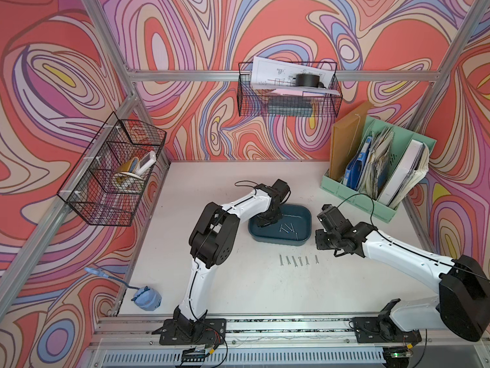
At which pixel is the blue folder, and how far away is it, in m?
(353, 172), 1.002 m
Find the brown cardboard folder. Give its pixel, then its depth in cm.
(347, 131), 88.9 cm
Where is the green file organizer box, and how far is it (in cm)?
(378, 166), 91.1 cm
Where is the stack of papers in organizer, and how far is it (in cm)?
(381, 139), 94.8 cm
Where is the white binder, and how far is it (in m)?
(411, 157), 0.873 m
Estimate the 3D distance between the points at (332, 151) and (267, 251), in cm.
47.0
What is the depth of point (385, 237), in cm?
56.9
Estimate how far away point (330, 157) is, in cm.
97.9
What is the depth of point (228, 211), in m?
0.582
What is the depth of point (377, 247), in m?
0.560
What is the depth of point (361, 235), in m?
0.609
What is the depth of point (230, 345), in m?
0.729
